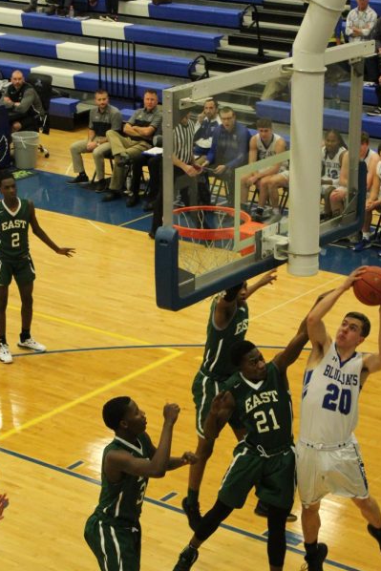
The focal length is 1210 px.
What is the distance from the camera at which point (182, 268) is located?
6.32 m

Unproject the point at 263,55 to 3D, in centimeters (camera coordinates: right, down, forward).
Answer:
(106, -336, 1775)

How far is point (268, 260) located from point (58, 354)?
4.22 m

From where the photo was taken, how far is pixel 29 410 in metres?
9.60

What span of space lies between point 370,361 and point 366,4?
1057 centimetres

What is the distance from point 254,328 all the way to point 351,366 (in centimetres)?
457

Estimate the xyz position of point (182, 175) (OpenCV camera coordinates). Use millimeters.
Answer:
(-40, -575, 6316)

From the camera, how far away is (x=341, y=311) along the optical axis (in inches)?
453

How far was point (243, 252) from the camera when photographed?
6785mm

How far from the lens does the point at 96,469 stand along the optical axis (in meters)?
8.59

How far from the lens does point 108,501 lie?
596cm

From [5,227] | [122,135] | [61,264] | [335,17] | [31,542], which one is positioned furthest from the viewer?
[122,135]

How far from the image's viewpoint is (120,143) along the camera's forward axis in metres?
15.1

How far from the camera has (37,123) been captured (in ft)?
56.8

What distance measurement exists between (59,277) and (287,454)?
20.7 ft

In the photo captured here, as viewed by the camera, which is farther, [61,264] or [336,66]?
[61,264]

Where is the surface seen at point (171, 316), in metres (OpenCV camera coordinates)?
(-0.18, 0.30, 11.56)

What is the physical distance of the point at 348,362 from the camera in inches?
257

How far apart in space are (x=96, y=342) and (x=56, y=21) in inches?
419

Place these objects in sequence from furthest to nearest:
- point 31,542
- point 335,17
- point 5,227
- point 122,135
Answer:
point 122,135
point 5,227
point 31,542
point 335,17

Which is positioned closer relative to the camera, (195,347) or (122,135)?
(195,347)

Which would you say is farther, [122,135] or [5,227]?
[122,135]

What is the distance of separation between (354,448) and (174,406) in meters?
1.33
